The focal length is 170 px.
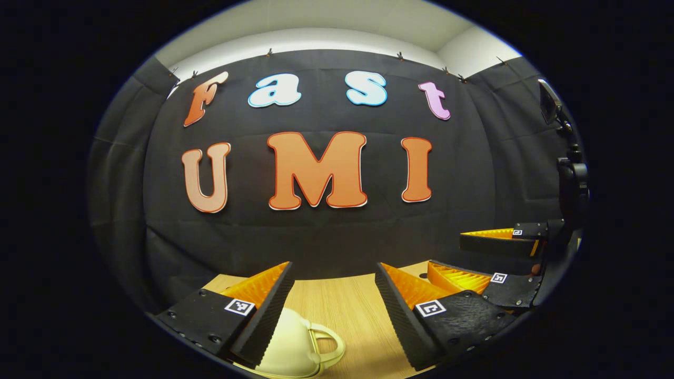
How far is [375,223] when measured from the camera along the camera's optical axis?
675mm

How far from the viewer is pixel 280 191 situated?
60.4 centimetres

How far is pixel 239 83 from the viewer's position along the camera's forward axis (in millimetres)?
537

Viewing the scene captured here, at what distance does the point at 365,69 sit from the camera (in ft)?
2.007

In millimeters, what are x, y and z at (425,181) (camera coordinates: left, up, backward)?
(-400, 57, -687)

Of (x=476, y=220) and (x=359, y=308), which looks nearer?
(x=359, y=308)

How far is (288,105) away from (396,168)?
540 mm

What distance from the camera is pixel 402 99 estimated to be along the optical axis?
0.651 metres

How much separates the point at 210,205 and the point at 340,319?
0.711 m

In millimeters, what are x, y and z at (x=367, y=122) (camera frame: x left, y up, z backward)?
(-127, 333, -636)

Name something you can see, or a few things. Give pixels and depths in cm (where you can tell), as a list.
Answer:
- wooden table [347, 310]: 46.6 cm
- loop handle [339, 345]

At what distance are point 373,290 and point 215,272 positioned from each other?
0.805 m

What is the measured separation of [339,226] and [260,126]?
554mm

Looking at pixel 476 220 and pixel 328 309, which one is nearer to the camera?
pixel 328 309

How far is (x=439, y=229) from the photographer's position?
0.728 meters

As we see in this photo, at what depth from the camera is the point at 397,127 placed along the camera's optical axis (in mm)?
656

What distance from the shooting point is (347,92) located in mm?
613
